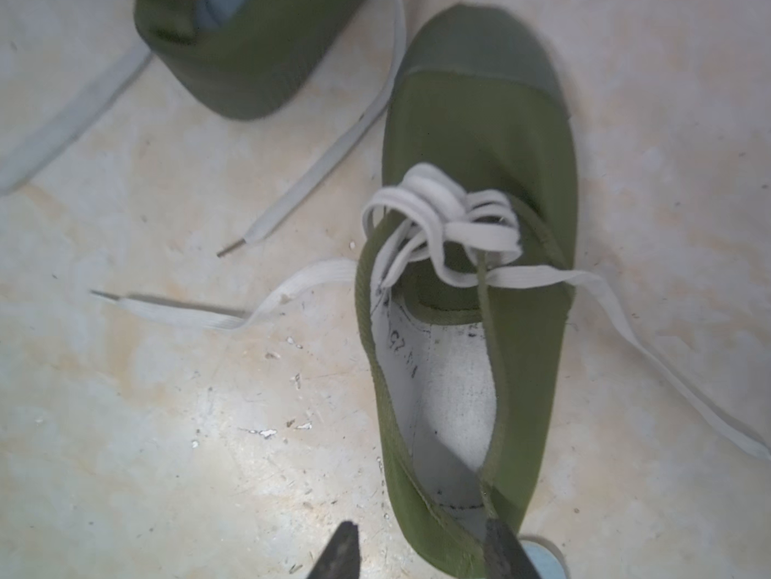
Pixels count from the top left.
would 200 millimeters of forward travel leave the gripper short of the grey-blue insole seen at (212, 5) no
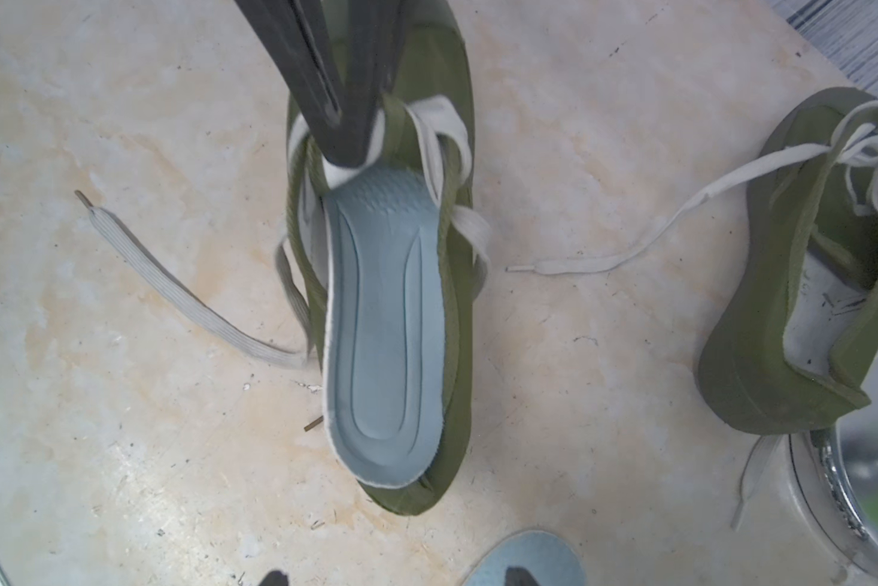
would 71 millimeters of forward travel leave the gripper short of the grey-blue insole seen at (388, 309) yes
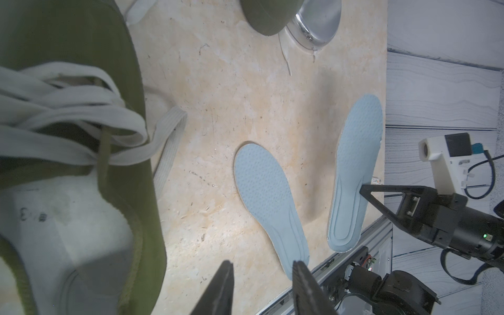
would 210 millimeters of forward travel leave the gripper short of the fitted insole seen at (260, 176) no
